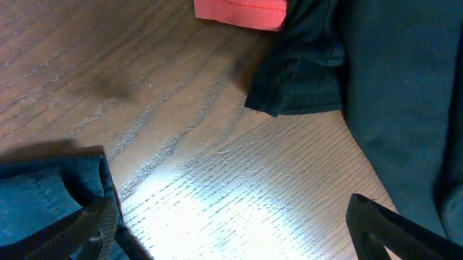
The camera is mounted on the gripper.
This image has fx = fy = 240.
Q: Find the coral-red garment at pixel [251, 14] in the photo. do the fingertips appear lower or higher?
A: lower
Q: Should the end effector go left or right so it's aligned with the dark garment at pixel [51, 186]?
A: left
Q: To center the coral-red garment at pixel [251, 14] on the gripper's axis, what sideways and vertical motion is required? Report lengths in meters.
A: right: 0.013m, up: 0.076m
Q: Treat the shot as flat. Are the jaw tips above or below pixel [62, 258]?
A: above
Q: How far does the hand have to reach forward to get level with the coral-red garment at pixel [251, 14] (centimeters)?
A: approx. 8.5cm
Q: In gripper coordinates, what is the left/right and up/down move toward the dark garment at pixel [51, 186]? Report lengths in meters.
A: left: 0.111m, down: 0.021m
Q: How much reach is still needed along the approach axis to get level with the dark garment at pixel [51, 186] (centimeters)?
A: approx. 4.3cm
